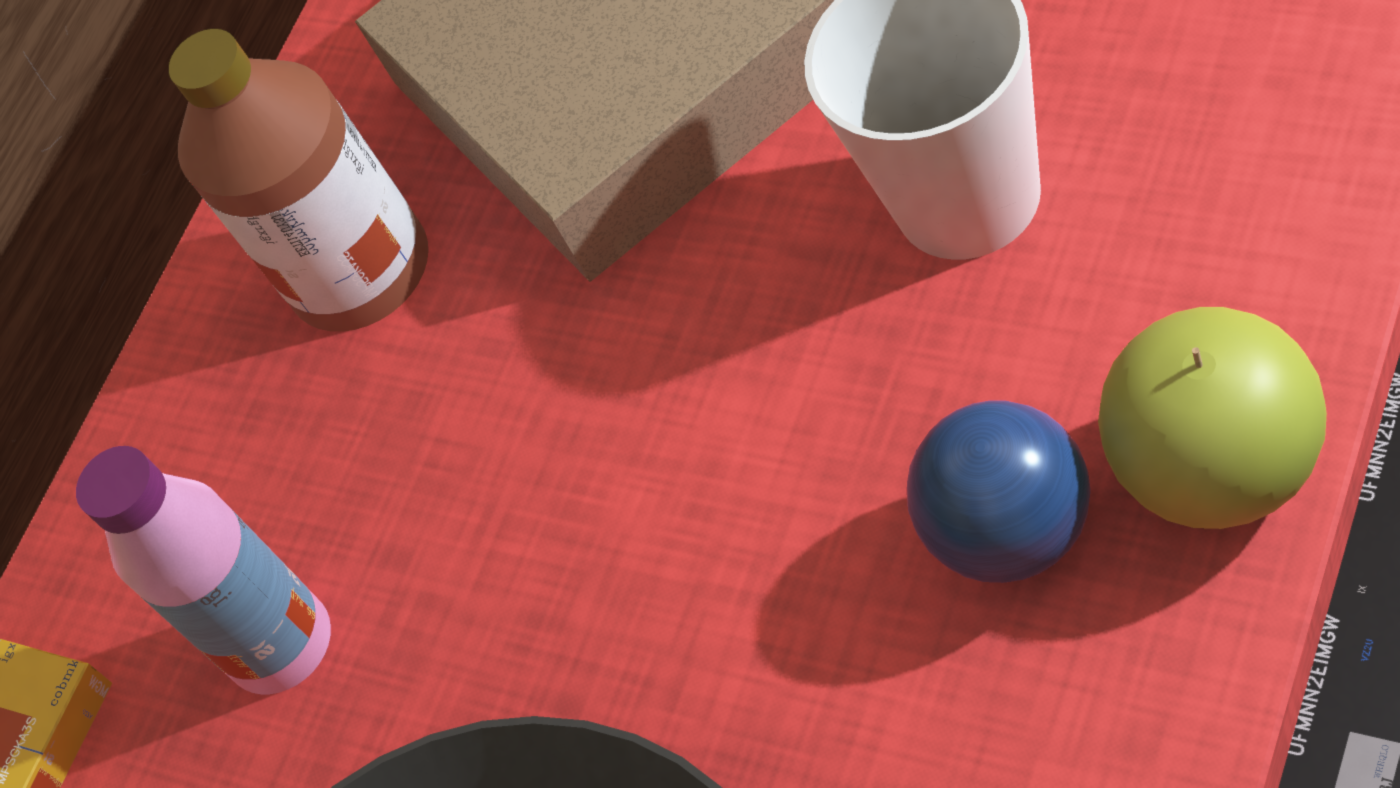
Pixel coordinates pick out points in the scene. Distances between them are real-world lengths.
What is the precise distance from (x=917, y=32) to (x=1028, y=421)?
0.19m

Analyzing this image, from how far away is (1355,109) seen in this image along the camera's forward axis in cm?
97.7

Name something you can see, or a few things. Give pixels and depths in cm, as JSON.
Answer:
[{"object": "ball", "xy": [998, 491], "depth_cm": 86.3}, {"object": "cup", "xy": [927, 86], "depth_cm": 99.8}]

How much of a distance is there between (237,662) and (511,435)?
149mm

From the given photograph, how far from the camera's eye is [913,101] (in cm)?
100.2

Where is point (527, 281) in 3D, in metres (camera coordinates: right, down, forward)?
(-0.076, -0.049, 1.058)

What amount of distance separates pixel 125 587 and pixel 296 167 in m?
0.20

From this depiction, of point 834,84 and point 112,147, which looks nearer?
point 834,84

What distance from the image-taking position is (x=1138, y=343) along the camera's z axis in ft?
2.87

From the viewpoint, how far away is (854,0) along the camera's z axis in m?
0.95

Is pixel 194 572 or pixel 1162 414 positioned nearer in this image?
pixel 1162 414

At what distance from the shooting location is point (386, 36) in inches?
42.95

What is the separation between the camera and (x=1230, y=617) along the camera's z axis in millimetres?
881

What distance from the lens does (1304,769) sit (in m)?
1.63

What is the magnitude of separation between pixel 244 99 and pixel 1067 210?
0.34m

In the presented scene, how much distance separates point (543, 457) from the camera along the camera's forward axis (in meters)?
1.01

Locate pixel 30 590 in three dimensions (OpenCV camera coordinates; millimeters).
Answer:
(-292, 86, 1051)
